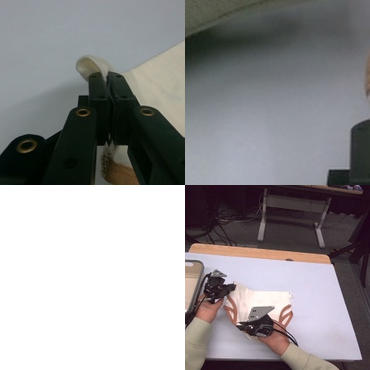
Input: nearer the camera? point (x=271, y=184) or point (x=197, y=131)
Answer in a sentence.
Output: Measured from the camera, the closer of point (x=271, y=184) and point (x=197, y=131) is point (x=271, y=184).
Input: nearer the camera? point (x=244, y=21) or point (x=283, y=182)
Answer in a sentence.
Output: Measured from the camera, the closer of point (x=244, y=21) and point (x=283, y=182) is point (x=283, y=182).
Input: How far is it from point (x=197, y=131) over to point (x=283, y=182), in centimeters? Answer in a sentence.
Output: The actual distance between point (x=197, y=131) and point (x=283, y=182) is close to 5.5 centimeters.
